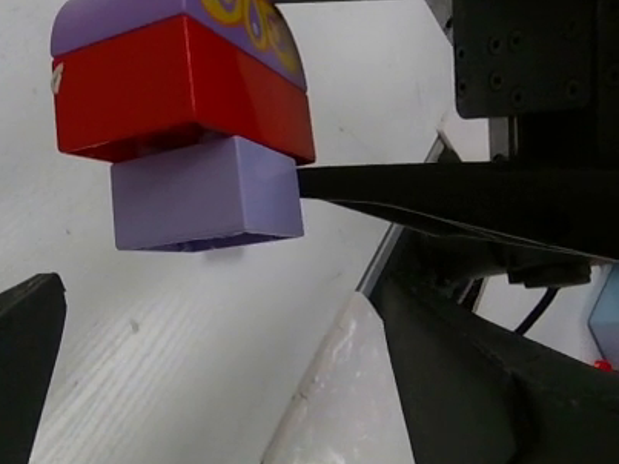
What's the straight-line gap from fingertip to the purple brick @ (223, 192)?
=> Distance is 37 mm.
